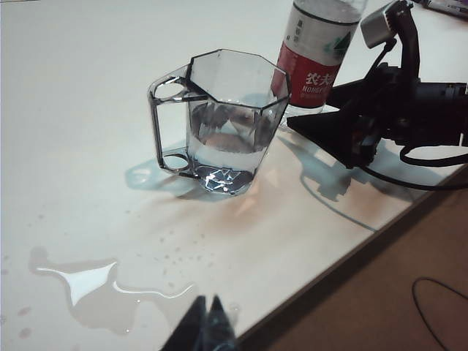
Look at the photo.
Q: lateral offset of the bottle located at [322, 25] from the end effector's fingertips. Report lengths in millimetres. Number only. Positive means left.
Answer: -82
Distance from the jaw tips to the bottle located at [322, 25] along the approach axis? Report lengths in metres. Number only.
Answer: 0.267
